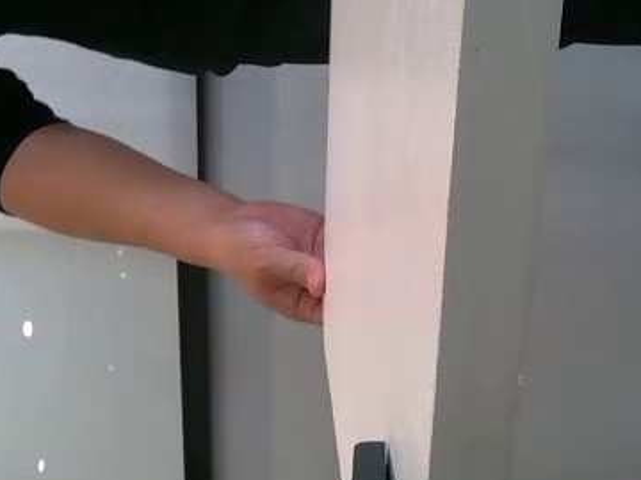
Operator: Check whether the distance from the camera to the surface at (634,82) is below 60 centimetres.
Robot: no
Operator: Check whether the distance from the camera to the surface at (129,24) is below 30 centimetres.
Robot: no
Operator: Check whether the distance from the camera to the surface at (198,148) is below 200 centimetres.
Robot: yes
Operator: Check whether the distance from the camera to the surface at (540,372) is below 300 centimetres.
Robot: yes
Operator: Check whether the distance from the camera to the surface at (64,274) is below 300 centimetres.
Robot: yes
